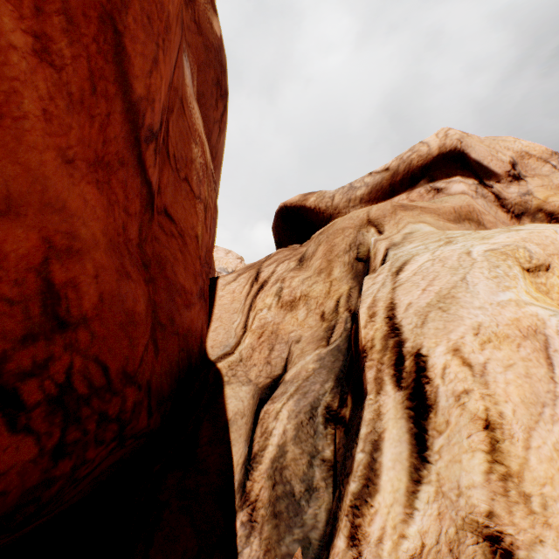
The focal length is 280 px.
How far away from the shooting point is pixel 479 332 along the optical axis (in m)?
2.71

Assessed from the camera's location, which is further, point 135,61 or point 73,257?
point 73,257

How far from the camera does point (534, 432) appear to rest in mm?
2160

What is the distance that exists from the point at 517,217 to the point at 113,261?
9680 millimetres

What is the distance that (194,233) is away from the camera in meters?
5.23

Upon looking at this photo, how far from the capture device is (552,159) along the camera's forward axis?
8617mm

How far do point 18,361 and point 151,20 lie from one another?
2907 mm

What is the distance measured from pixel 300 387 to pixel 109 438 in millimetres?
2623

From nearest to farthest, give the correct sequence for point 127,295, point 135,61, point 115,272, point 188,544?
point 135,61 → point 115,272 → point 127,295 → point 188,544

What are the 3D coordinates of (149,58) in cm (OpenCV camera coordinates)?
(-104, -177, 224)

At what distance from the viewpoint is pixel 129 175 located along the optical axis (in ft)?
8.90

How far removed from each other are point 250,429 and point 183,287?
8.19 ft

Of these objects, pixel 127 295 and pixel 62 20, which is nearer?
pixel 62 20

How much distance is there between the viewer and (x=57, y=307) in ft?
7.91

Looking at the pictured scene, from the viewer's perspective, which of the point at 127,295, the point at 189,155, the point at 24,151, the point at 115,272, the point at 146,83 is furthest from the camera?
the point at 189,155

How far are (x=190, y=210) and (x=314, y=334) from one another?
3.29 metres

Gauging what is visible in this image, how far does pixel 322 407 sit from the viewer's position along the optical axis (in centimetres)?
410

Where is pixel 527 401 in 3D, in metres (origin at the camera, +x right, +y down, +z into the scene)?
(2.03, 0.99, 2.28)

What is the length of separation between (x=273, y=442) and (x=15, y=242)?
12.1 feet

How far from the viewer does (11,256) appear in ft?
6.46

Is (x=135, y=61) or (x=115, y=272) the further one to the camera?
(x=115, y=272)

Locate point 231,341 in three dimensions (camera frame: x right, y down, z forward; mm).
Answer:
(-1048, 1355, 6152)

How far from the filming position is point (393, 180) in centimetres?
874
